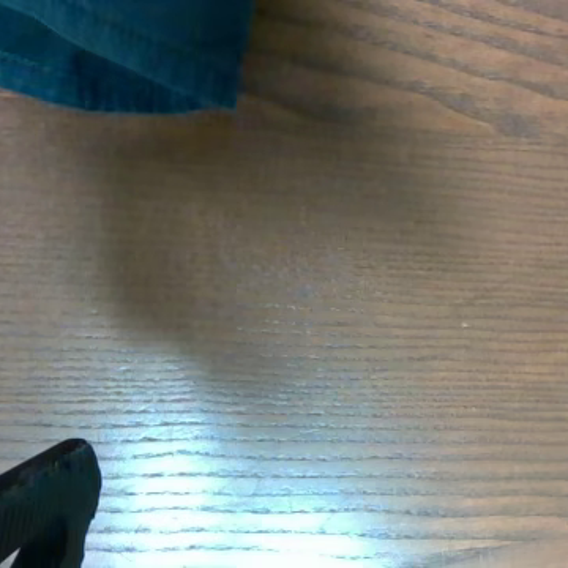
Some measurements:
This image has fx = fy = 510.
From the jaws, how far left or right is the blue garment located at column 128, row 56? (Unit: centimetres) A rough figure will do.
left: 7

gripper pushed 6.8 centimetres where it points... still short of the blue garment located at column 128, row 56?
Yep

